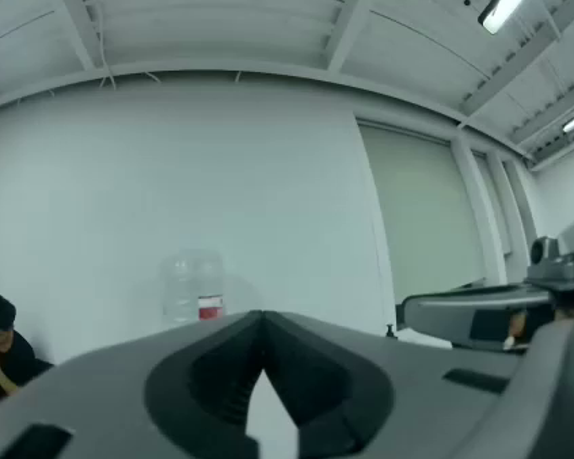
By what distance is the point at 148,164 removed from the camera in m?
1.038

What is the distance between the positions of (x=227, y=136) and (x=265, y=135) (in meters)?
0.255

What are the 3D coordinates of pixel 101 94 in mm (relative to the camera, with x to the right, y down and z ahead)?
(-1485, -1077, 1051)

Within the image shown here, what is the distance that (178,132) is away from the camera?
1134 millimetres

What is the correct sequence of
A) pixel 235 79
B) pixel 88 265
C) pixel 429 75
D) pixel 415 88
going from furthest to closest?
pixel 415 88, pixel 429 75, pixel 235 79, pixel 88 265

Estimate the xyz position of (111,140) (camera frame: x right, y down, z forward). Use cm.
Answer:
(-116.5, -58.3, 100.7)

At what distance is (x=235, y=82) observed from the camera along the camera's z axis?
1.354 m

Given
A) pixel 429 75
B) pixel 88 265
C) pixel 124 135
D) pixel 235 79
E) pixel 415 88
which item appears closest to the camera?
pixel 88 265

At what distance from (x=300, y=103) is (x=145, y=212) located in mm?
1352

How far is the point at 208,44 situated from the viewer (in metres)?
1.117

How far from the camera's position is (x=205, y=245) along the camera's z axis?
3.348 feet

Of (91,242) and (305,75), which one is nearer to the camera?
(91,242)

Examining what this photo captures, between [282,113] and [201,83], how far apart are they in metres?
0.699

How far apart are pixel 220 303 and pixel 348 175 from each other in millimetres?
1114

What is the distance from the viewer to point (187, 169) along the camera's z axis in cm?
109.4

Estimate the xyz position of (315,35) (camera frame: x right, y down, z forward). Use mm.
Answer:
(258, -1466, 1184)

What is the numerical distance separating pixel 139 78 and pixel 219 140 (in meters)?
1.022

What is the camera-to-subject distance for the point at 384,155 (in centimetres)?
175.2

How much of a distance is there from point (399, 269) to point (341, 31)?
5.812 ft

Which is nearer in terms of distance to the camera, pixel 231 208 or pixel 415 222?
pixel 231 208

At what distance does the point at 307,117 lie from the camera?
1.412 m

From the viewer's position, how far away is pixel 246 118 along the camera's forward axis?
1.279m

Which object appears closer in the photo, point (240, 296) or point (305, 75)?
point (240, 296)
